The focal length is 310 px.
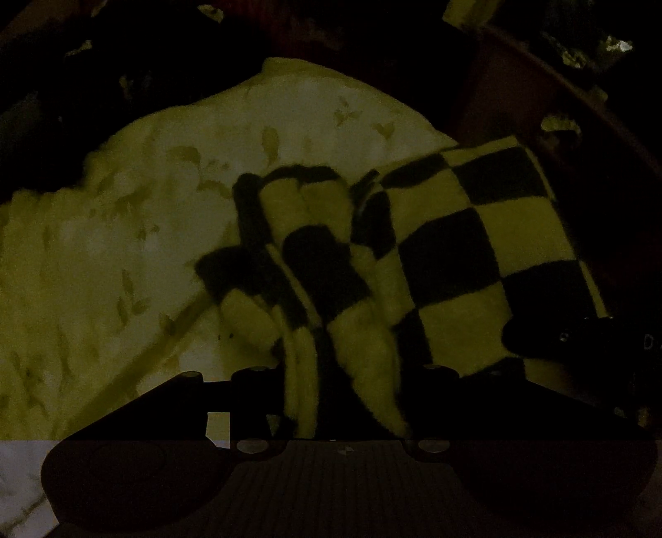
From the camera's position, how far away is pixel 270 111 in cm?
31.4

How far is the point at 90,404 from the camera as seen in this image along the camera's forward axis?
18.3 centimetres

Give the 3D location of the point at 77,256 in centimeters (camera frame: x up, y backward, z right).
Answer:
(2.0, -21.7, -25.2)

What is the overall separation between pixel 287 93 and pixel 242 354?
0.974 ft

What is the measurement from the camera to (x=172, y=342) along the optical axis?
0.217m

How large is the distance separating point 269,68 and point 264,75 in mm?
33

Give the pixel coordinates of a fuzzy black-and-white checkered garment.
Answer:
[451,257]

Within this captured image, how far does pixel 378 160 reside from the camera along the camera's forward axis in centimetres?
29.7

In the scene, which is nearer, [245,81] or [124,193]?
[124,193]

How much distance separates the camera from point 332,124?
1.013 ft

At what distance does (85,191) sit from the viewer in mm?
240

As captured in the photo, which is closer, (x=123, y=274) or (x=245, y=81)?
(x=123, y=274)

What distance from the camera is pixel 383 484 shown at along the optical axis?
47 mm

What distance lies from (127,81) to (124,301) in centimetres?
29.2

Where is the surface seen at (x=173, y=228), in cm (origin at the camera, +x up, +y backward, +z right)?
(4.4, -24.6, -14.9)

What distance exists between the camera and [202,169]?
0.278 metres

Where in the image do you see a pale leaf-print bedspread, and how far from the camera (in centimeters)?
(124, 232), 23.3 centimeters

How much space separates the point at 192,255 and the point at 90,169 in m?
0.196

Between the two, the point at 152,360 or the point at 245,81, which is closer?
the point at 152,360
